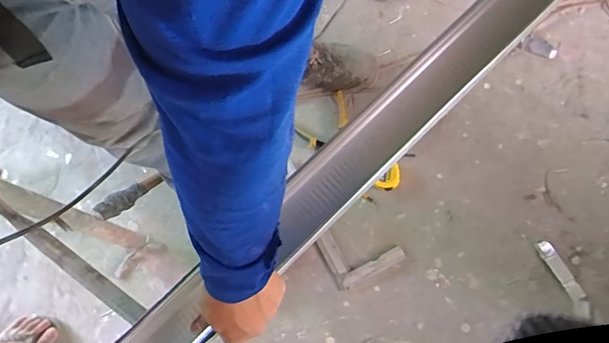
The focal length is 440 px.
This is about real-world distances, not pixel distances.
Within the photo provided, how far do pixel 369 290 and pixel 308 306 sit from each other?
14.2 centimetres

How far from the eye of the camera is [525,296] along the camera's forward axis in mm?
964

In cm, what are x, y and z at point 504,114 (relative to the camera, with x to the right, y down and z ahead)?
(47.7, -13.5, 106.2)

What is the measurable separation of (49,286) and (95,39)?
0.79 meters

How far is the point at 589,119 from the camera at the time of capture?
3.438ft

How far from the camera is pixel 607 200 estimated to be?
1002mm

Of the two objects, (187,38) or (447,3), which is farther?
(447,3)

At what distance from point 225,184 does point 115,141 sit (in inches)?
18.45

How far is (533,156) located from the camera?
3.385 feet

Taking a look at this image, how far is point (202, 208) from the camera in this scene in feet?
1.07

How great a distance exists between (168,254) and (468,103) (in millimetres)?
817

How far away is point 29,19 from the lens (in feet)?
1.39

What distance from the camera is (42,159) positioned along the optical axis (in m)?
1.18

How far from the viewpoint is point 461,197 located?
1030 mm

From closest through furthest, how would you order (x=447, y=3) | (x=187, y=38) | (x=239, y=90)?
(x=187, y=38), (x=239, y=90), (x=447, y=3)

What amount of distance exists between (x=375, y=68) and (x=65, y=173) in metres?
0.84

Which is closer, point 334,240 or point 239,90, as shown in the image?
point 239,90

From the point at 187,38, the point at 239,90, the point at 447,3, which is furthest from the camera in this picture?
the point at 447,3

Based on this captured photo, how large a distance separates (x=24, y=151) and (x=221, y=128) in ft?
3.80

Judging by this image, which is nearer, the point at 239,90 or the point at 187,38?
the point at 187,38

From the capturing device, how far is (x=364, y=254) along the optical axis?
3.356 feet

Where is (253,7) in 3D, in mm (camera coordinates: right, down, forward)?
(-22, -72, 195)

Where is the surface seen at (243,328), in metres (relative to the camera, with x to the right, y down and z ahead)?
(-0.067, 0.172, 0.488)
